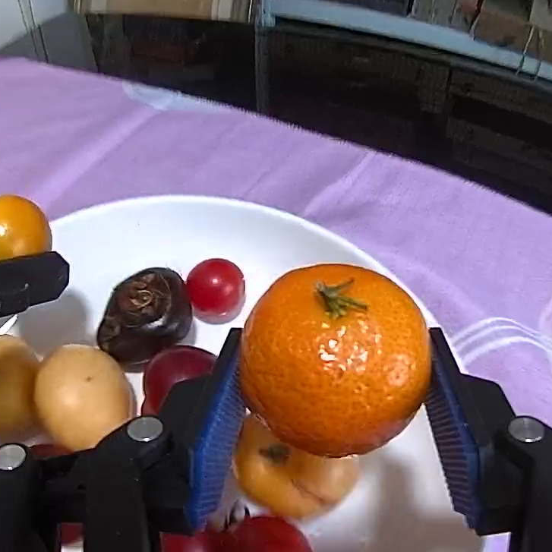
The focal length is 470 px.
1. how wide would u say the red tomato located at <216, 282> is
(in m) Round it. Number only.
0.03
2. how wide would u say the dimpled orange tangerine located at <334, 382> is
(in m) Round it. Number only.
0.04
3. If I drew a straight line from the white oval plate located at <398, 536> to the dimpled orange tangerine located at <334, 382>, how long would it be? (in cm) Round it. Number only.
11
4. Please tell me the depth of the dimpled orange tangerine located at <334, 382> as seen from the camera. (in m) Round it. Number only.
0.09
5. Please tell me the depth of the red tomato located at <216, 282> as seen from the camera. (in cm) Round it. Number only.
21
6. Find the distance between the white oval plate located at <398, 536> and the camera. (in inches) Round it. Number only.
6
